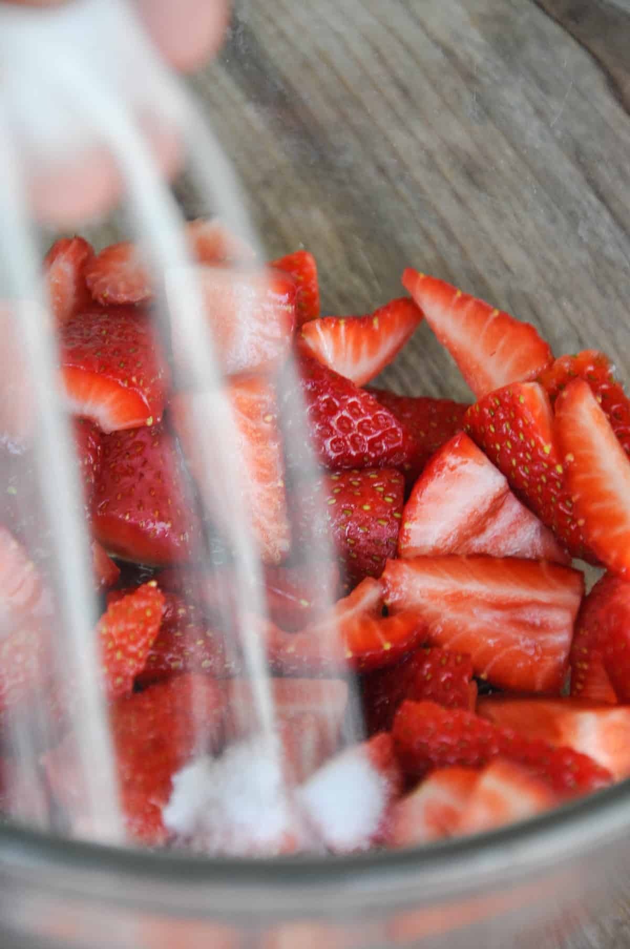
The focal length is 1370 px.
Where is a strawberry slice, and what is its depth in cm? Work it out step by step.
Location: (483, 747)
Endpoints: (394, 726), (610, 777)
Apparent size = √((610 − 394)² + (777 − 726)²) = 222 px
Actual size ≈ 3.2 cm
Distance = focal length × actual size / apparent size = 1370 × 3.2 / 222 = 19.7 cm
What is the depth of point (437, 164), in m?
0.282
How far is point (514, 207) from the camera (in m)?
0.274
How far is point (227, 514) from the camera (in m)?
0.245
